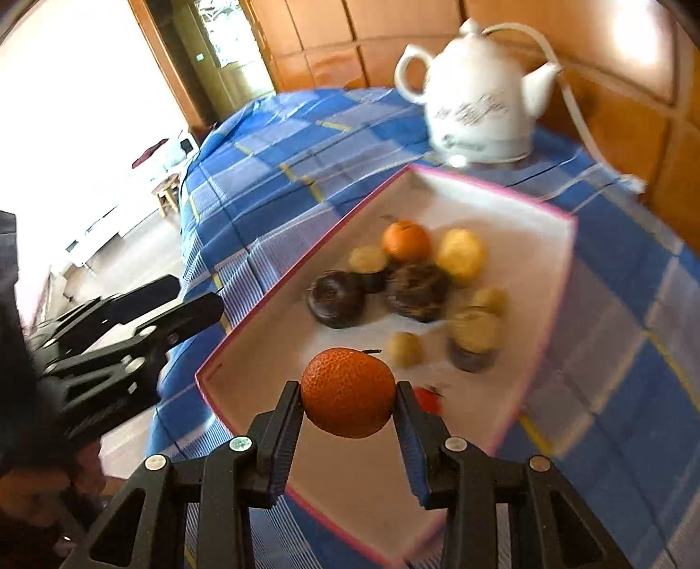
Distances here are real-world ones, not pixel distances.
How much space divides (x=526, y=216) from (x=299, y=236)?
228mm

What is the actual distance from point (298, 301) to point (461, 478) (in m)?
0.206

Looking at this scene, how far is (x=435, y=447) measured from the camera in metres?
0.075

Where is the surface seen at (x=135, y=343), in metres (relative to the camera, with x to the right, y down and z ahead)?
(-0.094, 0.024, 0.099)

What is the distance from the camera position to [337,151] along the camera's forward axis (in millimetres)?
416

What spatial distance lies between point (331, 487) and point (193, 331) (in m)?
0.125

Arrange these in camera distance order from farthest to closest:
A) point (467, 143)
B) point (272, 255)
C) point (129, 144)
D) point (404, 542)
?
1. point (129, 144)
2. point (467, 143)
3. point (272, 255)
4. point (404, 542)

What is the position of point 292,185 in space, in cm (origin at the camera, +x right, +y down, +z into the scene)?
(-7.4, -13.0, 35.8)

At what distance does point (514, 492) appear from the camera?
5.7 centimetres

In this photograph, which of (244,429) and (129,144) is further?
(129,144)

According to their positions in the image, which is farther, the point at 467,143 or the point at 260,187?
the point at 260,187

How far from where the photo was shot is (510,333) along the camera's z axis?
185 mm

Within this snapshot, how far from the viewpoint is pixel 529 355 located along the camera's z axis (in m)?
0.170

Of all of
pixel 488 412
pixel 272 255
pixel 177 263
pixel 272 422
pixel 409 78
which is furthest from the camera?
pixel 177 263

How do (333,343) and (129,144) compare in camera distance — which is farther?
(129,144)

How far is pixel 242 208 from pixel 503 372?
37.4cm

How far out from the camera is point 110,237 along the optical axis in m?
1.871

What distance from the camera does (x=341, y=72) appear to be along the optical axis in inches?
30.30

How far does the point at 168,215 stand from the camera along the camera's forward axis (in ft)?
5.985

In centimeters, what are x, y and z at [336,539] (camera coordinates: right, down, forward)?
(-0.8, 15.4, 12.6)

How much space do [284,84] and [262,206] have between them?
4.198 feet

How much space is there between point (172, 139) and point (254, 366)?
7.781 feet

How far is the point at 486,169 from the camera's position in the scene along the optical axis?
1.067 feet
